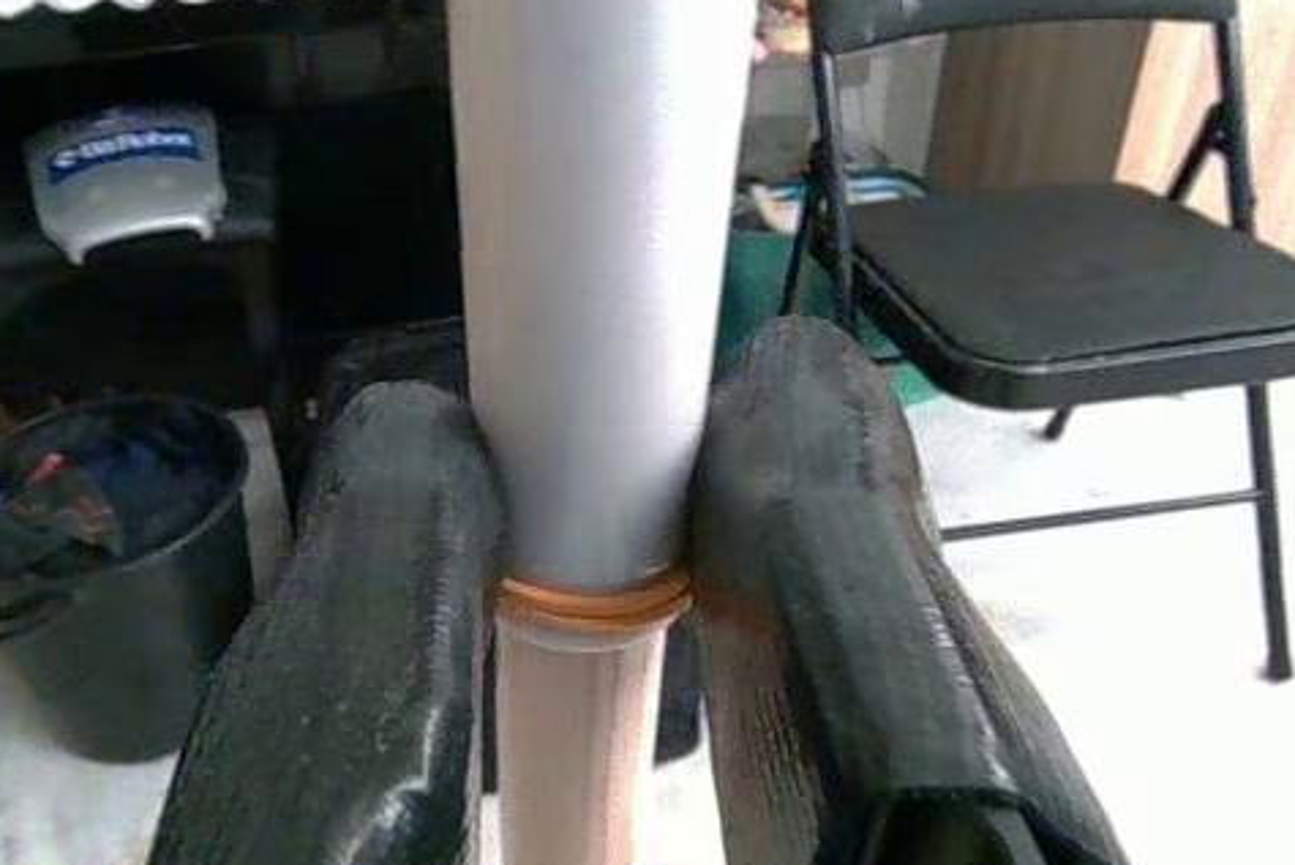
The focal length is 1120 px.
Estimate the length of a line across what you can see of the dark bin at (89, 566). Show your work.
Real size ≈ 35.5 cm
Edge pixels: (83, 406), (98, 760)
Apparent size = sqrt((98 - 83)^2 + (760 - 406)^2) = 354 px
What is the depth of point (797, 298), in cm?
124.4
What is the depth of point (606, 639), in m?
0.101
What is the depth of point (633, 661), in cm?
10.8
